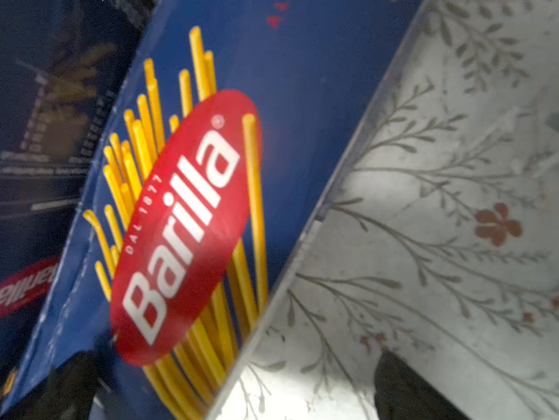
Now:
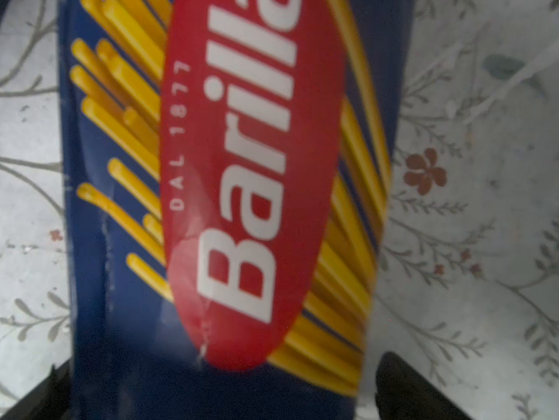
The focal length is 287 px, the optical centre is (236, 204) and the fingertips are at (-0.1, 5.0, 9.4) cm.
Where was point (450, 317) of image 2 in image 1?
[549, 367]
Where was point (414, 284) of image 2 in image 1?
[501, 332]
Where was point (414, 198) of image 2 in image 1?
[489, 249]
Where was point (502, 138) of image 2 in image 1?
out of view
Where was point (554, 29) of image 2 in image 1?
out of view
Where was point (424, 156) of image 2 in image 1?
[493, 210]
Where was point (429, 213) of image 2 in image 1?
[507, 263]
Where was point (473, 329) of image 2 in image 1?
out of view
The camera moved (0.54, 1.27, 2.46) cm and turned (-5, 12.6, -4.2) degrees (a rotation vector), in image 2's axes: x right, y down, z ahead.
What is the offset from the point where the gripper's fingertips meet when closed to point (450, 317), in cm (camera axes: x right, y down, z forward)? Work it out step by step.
Match in image 1: (549, 367)
Lens distortion: small
Without the rotation = (549, 367) rotated by (5, -12.6, 4.2) degrees = (419, 327)
Shift in x = 419 − 450 = -31 px
Pixels from centre = 419 − 236 = 183 px
Depth = (focal length × move right − pixels from centre × move ahead) ÷ shift = (287 × 0.54 − 183 × 2.46) ÷ (-31) = (154.98 − 450.18) ÷ (-31) = -295.2 ÷ (-31) = 9.5 cm
Right of the camera ≈ 7.1 cm
Down from the camera ≈ 3.5 cm
Offset = (right, down, depth) − fingertips = (7.1, 3.5, 9.5) − (-0.1, 5.0, 9.4) = (7.2, -1.5, 0.1) cm
Would closing now pinch that exact spot? no
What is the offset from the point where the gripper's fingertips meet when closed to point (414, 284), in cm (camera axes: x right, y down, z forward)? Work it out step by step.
Match in image 1: (501, 332)
Lens distortion: small, but non-square pixels can throw off triangulation
Depth by eye ≈ 9.8 cm
Right of the camera = (x − centre x) × depth ÷ focal length = (414 − 236) × 9.8 ÷ 287 = 6.1 cm
Down from the camera = (y − centre y) × depth ÷ focal length = (284 − 204) × 9.8 ÷ 287 = 2.7 cm
Offset = (right, down, depth) − fingertips = (6.1, 2.7, 9.8) − (-0.1, 5.0, 9.4) = (6.2, -2.3, 0.4) cm
Would closing now pinch that exact spot? no
